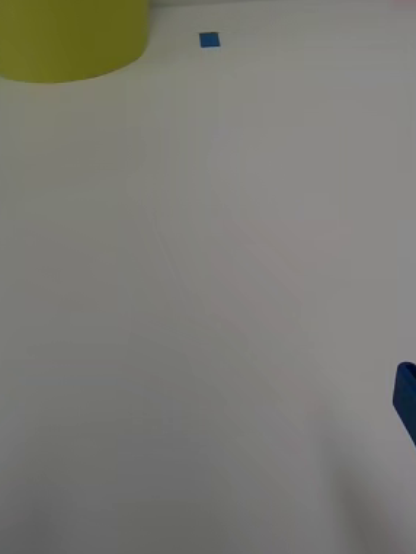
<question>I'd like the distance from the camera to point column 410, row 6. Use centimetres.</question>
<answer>roughly 57.7 cm</answer>
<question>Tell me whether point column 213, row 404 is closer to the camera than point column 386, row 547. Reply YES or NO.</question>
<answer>NO</answer>
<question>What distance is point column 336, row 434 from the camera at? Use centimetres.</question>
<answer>roughly 23.0 cm</answer>
